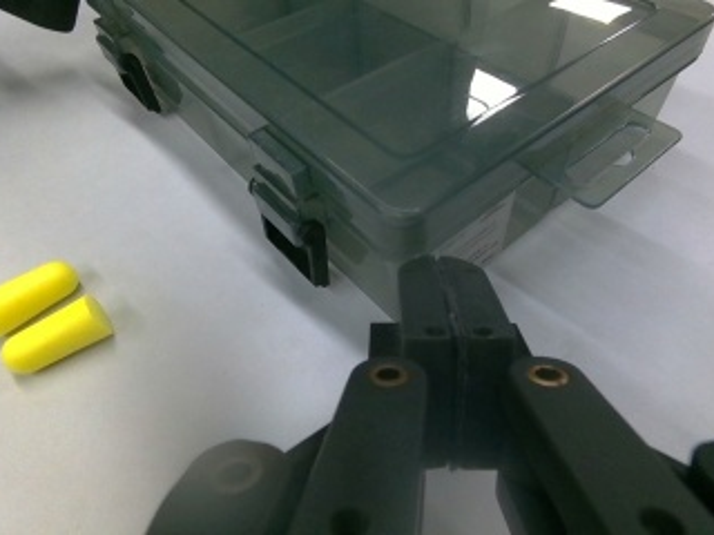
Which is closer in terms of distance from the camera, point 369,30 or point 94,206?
point 369,30

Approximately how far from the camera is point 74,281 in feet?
0.49

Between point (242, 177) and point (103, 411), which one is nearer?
point (103, 411)

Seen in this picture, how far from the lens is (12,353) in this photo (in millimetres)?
130

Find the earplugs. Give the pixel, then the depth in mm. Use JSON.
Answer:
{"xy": [56, 335], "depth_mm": 131}

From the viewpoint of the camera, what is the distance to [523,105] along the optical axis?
119mm

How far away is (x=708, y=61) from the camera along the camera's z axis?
19.9 cm

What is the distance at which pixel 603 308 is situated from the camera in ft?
0.42

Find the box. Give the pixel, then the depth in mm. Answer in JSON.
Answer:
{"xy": [413, 101], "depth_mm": 125}

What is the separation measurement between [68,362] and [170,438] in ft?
0.13

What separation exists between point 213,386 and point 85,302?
0.04m

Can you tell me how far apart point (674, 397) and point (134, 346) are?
141 millimetres

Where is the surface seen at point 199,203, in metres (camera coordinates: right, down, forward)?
(-0.054, -0.022, 0.172)

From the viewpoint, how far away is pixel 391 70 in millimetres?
136

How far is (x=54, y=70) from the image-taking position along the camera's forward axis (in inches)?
9.48

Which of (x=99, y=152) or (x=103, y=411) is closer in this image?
(x=103, y=411)

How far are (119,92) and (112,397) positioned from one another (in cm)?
15.1

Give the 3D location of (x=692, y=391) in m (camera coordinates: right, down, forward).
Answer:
(0.083, 0.031, 0.112)

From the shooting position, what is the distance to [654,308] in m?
0.13
